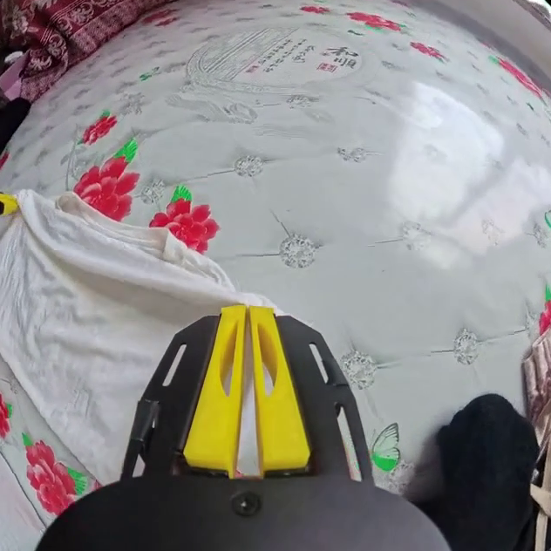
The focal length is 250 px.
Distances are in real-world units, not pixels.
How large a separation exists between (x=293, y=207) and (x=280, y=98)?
0.207 metres

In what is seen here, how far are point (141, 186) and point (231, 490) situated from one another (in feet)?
1.160

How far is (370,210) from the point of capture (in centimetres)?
26.4

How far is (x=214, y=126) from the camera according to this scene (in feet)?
1.049

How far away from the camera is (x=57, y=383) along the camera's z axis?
21.6 centimetres

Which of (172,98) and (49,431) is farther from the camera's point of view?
(172,98)

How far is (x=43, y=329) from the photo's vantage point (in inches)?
9.43

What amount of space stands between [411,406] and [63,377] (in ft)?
1.341

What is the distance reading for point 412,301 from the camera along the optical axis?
0.760 feet

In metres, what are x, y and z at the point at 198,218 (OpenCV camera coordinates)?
(-0.086, -0.068, 0.272)

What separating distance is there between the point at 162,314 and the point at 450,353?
0.303 meters

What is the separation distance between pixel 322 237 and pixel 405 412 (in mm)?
192

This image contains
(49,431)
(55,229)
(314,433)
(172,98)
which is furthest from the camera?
(172,98)

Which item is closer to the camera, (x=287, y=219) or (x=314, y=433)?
(x=314, y=433)

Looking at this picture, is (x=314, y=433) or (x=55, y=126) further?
(x=55, y=126)

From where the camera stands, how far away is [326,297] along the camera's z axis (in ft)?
0.777

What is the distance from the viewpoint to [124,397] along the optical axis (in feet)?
0.690

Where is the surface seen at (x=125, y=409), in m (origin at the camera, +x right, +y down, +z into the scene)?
(-0.161, 0.143, 0.206)

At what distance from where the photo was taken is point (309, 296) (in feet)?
0.780

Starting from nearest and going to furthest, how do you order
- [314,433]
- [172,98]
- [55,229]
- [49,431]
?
[314,433]
[49,431]
[55,229]
[172,98]

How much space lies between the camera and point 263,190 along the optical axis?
278 mm

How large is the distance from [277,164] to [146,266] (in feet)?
0.647

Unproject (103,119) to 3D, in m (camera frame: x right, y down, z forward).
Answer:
(-0.324, -0.334, 0.368)
